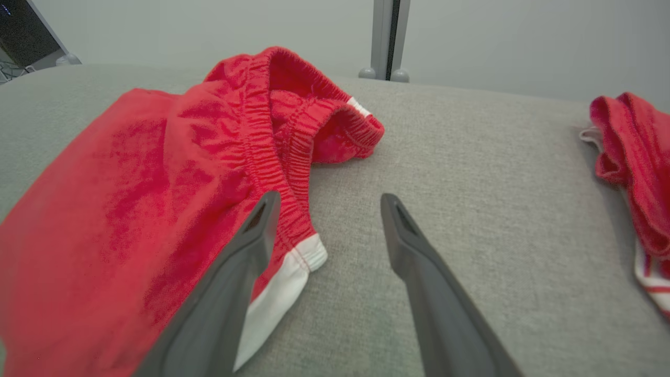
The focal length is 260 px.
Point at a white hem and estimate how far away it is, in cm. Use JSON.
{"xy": [293, 267], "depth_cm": 12.5}
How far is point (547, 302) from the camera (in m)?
0.125
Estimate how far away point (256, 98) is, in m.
0.151
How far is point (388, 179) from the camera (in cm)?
18.2
